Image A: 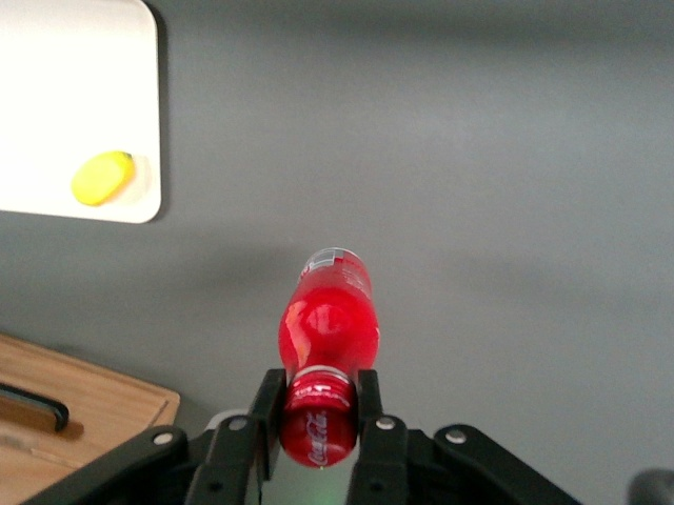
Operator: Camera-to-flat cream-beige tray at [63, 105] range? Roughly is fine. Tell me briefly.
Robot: The depth is 485 mm.
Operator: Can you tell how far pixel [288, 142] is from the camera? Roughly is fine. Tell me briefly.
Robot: Roughly 504 mm.
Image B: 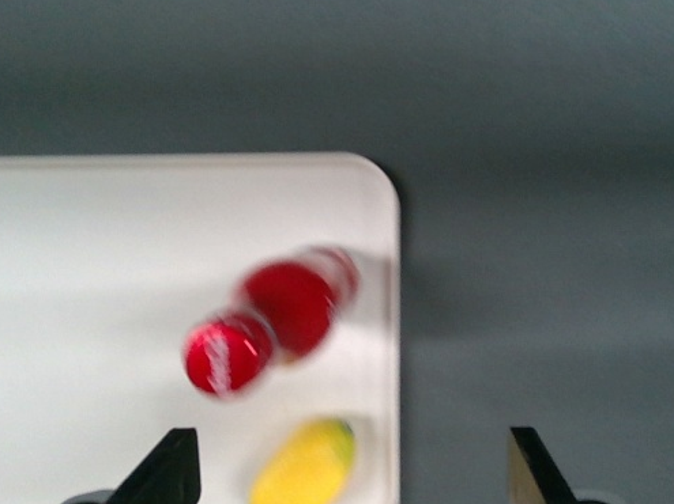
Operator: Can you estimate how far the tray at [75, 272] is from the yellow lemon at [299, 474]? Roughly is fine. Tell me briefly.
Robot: Best guess: 208 mm.
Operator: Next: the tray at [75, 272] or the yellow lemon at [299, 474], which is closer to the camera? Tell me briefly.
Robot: the yellow lemon
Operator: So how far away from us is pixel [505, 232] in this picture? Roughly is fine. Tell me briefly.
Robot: Around 342 mm.
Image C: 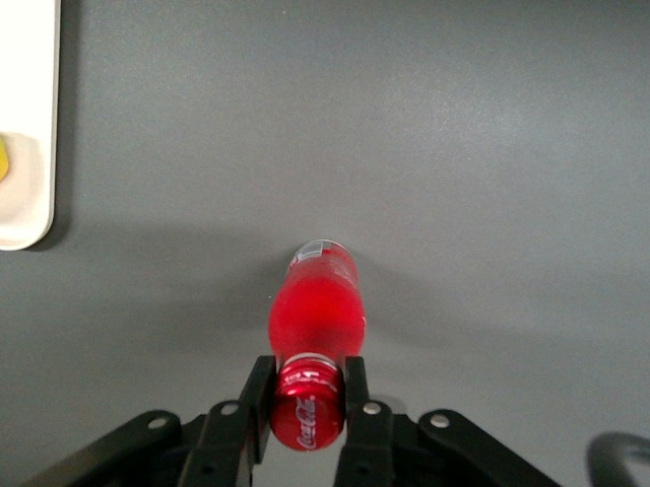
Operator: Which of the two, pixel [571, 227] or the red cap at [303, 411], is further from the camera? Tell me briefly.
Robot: Probably pixel [571, 227].
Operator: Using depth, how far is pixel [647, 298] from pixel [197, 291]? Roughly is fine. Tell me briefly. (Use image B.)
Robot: approx 306 mm
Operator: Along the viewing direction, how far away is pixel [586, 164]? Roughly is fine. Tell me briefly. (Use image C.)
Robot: I'd say 296 mm.
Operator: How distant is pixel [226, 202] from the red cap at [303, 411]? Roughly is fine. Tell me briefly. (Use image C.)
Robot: Straight line: 203 mm.
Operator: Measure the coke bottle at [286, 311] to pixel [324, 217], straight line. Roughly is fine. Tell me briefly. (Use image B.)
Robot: 127 mm or so.
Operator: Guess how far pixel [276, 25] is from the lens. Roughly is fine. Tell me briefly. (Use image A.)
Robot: I'd estimate 468 mm.
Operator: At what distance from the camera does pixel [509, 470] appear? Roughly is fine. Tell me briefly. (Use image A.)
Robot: 87 mm.
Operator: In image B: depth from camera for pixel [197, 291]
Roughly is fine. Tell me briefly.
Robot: It's roughly 368 mm from the lens.
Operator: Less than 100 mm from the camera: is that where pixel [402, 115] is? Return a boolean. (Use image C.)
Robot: false
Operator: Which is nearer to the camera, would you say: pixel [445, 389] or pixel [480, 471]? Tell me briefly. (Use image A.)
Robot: Pixel [480, 471] is closest.
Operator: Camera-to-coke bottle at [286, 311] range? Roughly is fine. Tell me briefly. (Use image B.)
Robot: The camera is 237 mm from the coke bottle at [286, 311].
